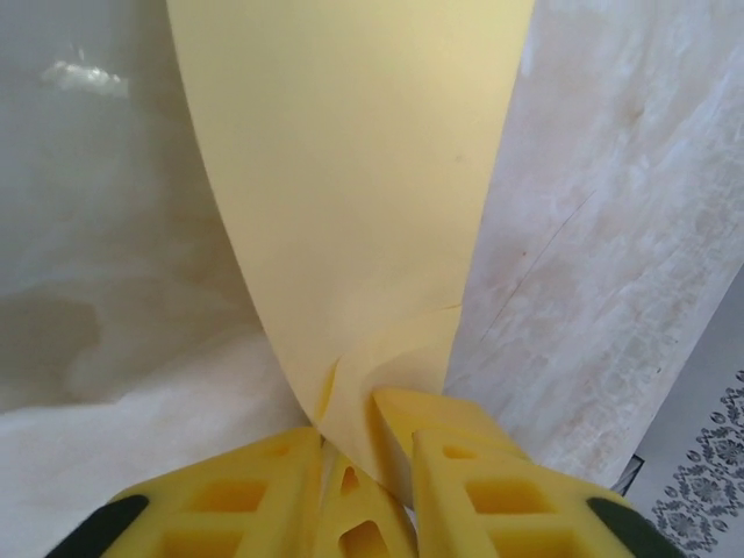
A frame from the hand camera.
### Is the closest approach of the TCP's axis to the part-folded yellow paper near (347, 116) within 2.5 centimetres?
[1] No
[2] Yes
[1]

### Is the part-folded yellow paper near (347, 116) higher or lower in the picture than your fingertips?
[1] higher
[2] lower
[1]

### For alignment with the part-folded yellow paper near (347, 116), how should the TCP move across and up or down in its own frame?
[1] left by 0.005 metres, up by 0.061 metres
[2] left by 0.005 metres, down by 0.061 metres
[1]

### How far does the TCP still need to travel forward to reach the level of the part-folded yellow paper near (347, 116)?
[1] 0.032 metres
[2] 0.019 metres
[1]

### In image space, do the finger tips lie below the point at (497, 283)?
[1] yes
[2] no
[1]

